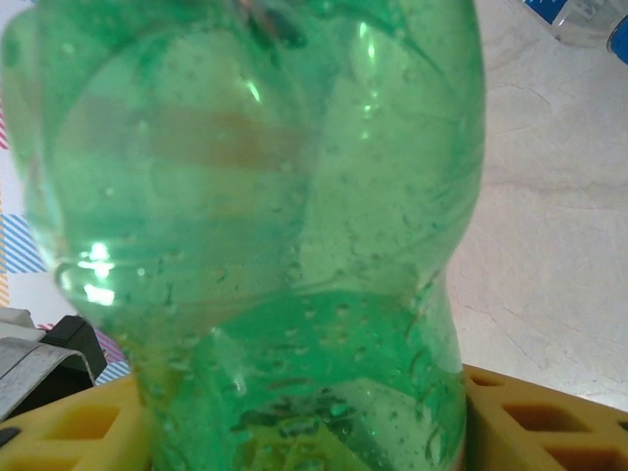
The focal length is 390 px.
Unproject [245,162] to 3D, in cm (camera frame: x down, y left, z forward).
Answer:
(-1.2, 1.1, 6.3)

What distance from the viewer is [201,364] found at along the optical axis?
0.060m

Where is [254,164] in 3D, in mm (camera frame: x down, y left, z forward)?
(-12, 10, 63)

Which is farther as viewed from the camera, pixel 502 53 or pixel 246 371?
pixel 502 53

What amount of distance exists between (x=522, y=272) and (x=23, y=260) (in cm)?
61.7

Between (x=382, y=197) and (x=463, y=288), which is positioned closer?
(x=382, y=197)

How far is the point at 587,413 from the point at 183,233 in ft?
0.244

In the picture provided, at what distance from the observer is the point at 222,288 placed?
6.1 cm

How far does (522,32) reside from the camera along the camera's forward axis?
1.070 feet

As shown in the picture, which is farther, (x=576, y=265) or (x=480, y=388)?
(x=576, y=265)

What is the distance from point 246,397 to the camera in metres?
0.058

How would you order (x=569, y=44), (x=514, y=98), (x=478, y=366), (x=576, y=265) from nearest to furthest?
(x=569, y=44), (x=576, y=265), (x=514, y=98), (x=478, y=366)

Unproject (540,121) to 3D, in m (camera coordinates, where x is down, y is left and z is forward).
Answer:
(-0.092, -0.182, 0.312)

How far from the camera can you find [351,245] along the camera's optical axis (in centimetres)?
6.5

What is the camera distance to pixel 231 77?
64 mm

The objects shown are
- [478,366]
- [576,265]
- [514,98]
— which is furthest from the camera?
[478,366]

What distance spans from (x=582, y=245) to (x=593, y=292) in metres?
0.034

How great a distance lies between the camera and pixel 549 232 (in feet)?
1.004

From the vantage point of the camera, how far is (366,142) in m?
0.069

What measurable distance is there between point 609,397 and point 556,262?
0.098m

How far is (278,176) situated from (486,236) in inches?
13.17

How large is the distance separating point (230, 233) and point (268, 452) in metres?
0.034

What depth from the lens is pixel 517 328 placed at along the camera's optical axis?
328 mm
